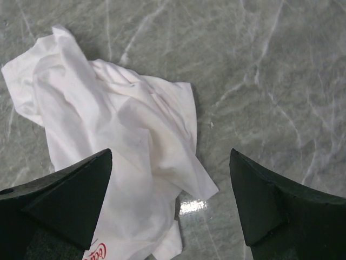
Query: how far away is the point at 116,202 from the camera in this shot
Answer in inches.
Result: approx. 12.0 inches
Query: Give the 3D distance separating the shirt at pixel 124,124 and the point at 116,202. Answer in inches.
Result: approx. 4.5 inches
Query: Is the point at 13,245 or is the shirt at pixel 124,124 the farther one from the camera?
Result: the shirt at pixel 124,124
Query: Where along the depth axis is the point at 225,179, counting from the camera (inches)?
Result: approx. 12.3 inches
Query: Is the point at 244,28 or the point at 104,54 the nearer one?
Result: the point at 244,28
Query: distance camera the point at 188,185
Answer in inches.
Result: approx. 11.9 inches
